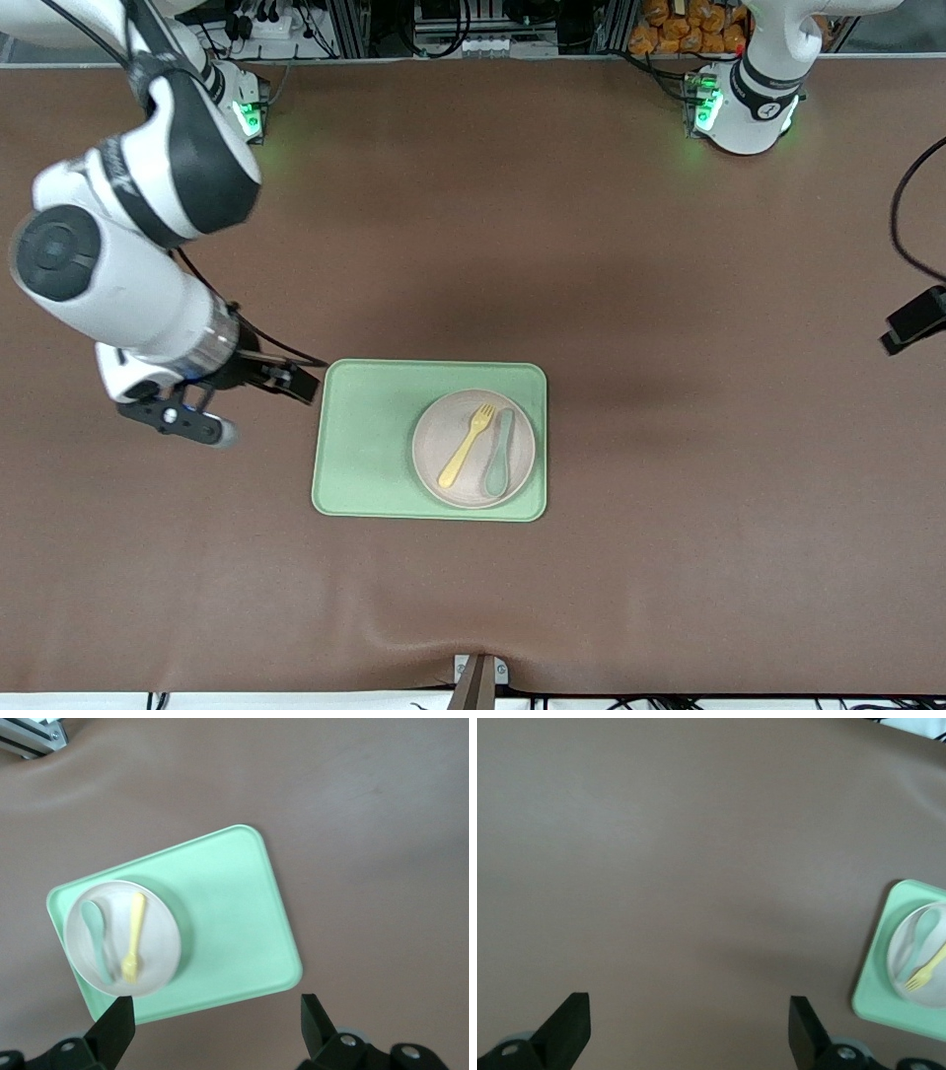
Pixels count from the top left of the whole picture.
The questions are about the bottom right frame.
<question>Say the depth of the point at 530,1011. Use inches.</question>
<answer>22.8 in</answer>
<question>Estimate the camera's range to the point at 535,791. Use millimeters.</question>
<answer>546 mm</answer>
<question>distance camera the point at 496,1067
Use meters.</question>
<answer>0.098 m</answer>
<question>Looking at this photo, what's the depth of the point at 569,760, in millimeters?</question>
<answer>547 mm</answer>
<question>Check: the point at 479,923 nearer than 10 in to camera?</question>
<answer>No</answer>
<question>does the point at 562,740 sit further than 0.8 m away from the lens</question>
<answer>No</answer>
